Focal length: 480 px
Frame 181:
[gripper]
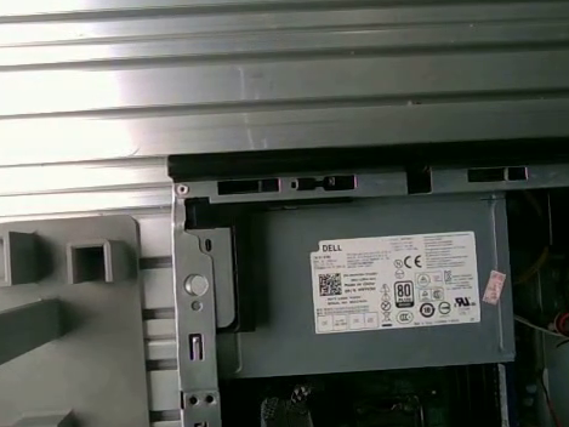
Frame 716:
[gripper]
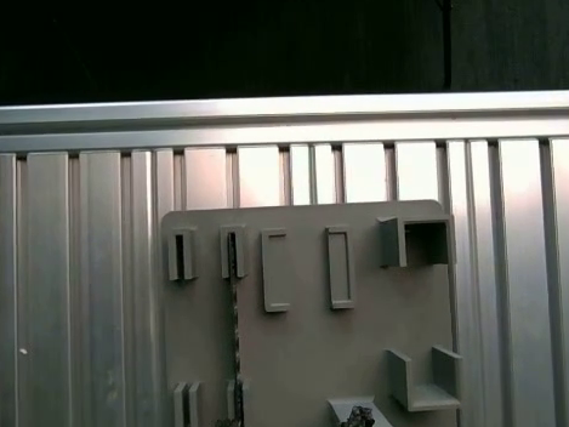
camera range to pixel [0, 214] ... 346 mm.
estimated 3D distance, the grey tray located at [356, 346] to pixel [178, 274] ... 137 mm.
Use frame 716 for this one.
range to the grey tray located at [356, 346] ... 348 mm.
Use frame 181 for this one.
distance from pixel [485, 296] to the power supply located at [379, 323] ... 51 mm.
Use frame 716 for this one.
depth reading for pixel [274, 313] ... 346 mm.
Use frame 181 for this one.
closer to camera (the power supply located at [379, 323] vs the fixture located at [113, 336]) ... The power supply.
